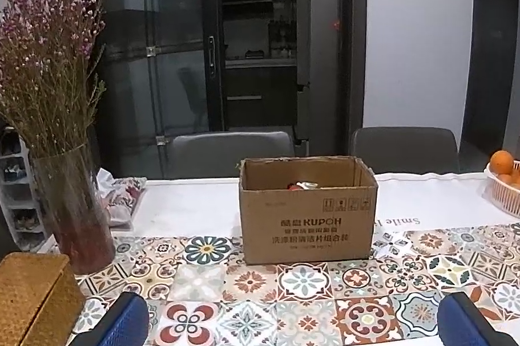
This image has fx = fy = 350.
Of the woven yellow box at <22, 316> and the cardboard box at <326, 223>, the camera is closer to the woven yellow box.
Measured across, the cardboard box at <326, 223> comes to 228 millimeters.
The distance separating the woven yellow box at <22, 316> and the cardboard box at <326, 223> is roughly 509 millimeters.
